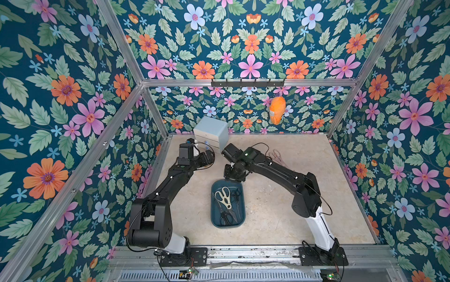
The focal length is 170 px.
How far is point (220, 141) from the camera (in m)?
1.035
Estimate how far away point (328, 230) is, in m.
0.626
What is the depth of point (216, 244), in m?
0.793
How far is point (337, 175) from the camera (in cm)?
101.8
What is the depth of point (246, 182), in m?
0.993
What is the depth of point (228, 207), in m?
0.879
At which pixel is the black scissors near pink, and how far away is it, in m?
(236, 193), 0.934 m
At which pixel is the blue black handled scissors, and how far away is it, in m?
(224, 219), 0.846 m
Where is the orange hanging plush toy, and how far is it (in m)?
(277, 110), 0.988 m
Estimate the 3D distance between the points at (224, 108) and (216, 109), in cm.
5.3
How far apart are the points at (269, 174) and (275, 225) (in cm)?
38.8
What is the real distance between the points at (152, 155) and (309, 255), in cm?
104.0
